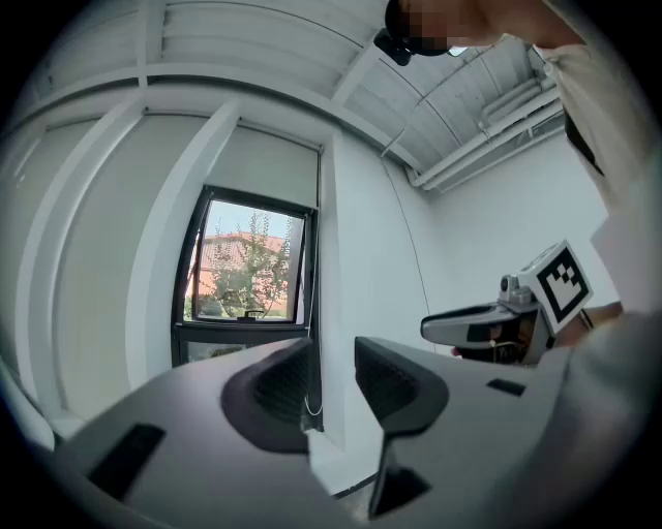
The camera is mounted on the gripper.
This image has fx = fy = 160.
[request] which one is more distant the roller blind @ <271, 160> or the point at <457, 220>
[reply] point at <457, 220>
